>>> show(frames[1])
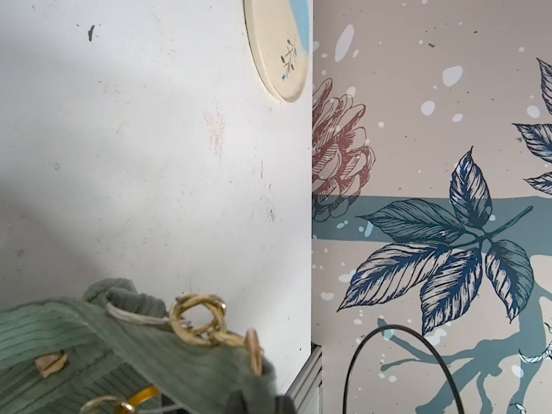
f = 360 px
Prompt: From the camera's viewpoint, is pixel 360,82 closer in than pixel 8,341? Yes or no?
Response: No

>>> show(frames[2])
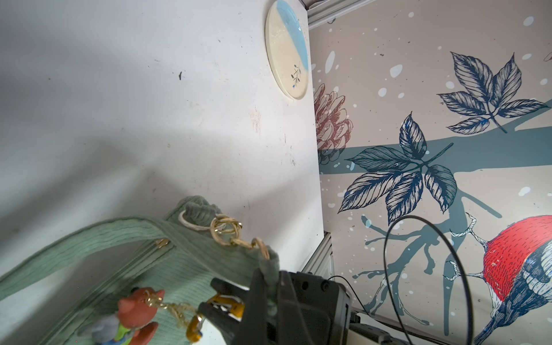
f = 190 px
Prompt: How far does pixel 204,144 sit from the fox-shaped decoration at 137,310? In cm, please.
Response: Approximately 18.2 cm

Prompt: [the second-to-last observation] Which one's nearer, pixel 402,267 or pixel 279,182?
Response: Pixel 279,182

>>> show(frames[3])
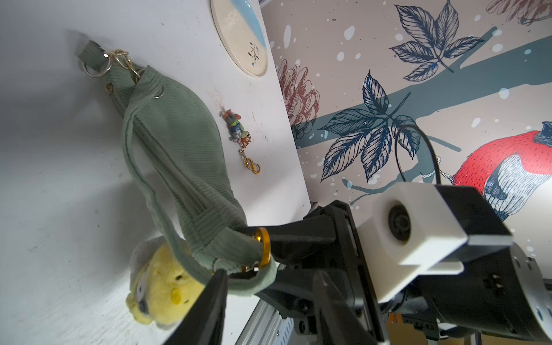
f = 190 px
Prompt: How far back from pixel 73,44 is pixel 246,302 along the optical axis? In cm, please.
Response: Approximately 15.5 cm

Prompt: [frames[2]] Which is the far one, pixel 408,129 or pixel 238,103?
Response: Pixel 408,129

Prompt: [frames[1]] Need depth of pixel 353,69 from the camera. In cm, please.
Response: Approximately 70.8 cm

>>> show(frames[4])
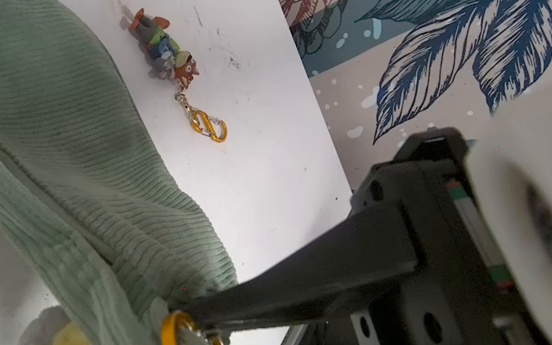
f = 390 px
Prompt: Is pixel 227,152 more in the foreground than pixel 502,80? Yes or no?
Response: Yes

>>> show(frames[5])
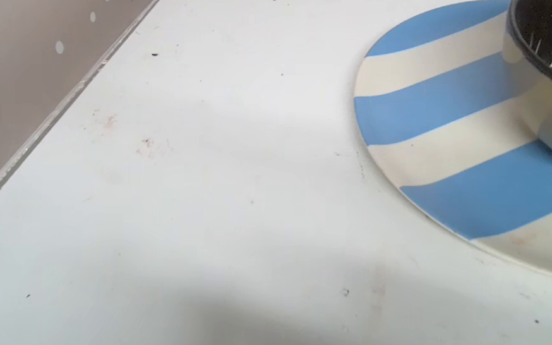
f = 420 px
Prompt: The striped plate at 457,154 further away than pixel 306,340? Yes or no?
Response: Yes

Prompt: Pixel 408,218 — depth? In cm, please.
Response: Approximately 21.8 cm

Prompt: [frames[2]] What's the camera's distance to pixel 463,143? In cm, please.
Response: Approximately 51.7 cm

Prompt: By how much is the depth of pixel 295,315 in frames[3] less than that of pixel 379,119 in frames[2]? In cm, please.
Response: 45.5 cm

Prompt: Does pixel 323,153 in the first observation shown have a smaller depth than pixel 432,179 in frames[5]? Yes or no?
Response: No

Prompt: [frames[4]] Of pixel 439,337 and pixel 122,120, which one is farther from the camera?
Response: Pixel 122,120

